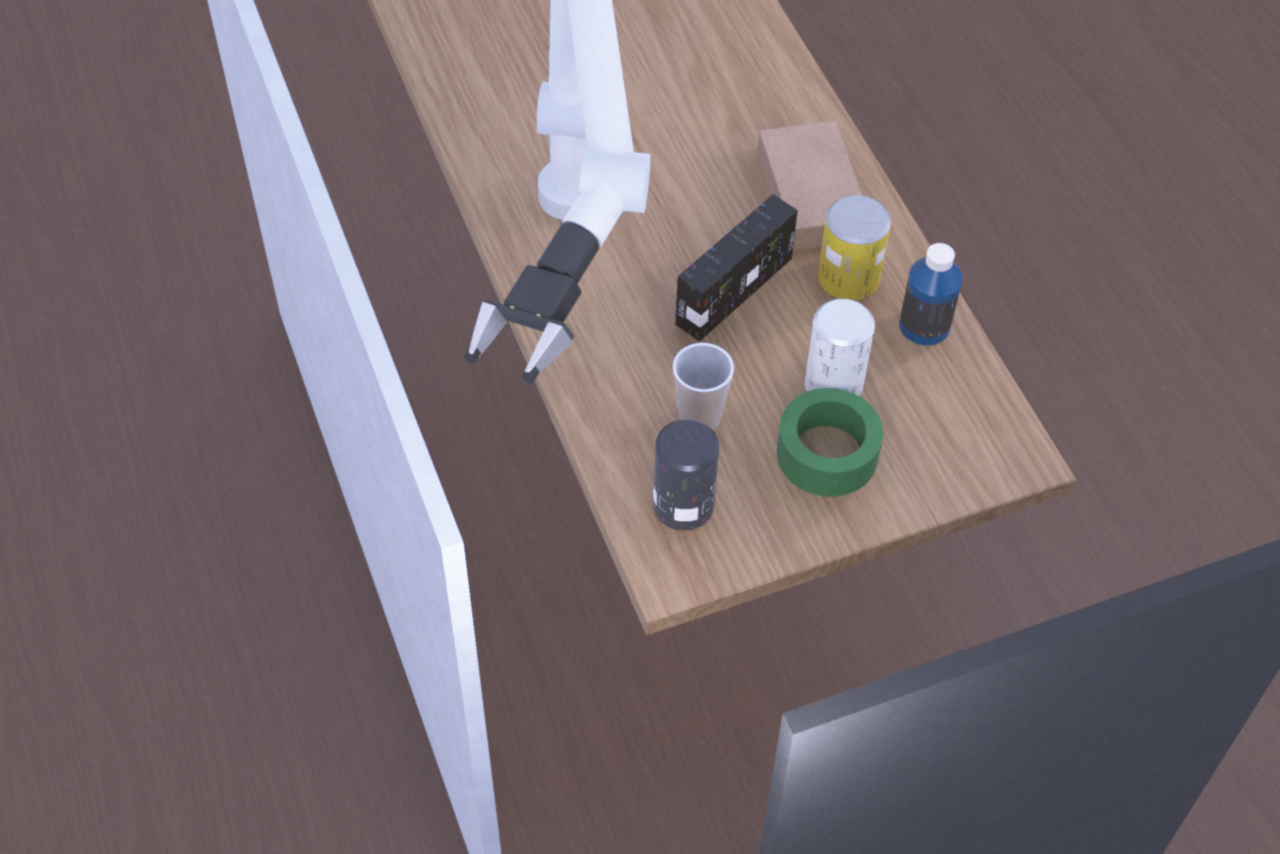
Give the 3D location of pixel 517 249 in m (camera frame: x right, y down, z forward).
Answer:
(-0.147, -0.213, 2.211)

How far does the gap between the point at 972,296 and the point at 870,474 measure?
110.6 cm

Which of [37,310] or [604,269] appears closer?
[604,269]

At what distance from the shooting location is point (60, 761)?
2545 millimetres

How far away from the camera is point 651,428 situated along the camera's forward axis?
206.2 cm

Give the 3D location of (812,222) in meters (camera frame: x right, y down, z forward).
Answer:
(0.205, -0.243, 2.189)

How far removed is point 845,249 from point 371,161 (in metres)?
1.335

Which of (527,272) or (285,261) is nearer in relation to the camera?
(527,272)

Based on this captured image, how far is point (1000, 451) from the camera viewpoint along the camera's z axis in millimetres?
2050

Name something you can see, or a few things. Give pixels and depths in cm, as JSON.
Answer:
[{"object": "can", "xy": [853, 247], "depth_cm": 208.9}]

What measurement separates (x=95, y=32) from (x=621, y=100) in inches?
71.99

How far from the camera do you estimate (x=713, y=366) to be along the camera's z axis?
2030 millimetres

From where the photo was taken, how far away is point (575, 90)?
2.096m

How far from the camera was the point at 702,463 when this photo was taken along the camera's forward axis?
1.889 meters

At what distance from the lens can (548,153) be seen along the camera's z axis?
7.553 feet

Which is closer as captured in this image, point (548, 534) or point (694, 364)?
point (694, 364)

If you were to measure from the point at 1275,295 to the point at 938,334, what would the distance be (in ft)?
3.871

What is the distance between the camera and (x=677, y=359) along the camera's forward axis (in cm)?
199.8
